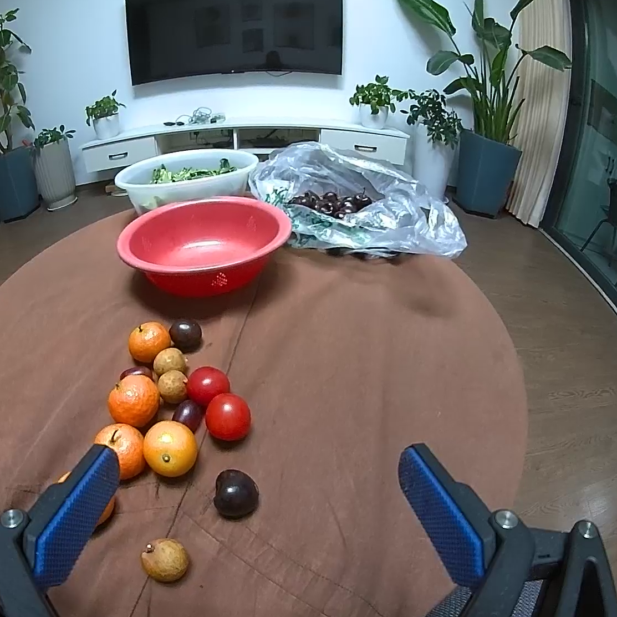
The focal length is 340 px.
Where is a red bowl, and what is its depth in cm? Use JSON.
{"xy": [196, 249], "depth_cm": 42.5}
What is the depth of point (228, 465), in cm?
22.0
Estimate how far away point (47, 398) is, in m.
0.26
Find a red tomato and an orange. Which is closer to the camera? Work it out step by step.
Red tomato: pixel (227, 419), depth: about 21.6 cm
Orange: pixel (168, 446), depth: about 19.5 cm
Comparison: 19.5 < 21.6
Closer to the camera: orange
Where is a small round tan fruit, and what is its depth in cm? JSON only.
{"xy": [166, 559], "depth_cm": 15.4}
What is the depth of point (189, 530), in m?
0.19
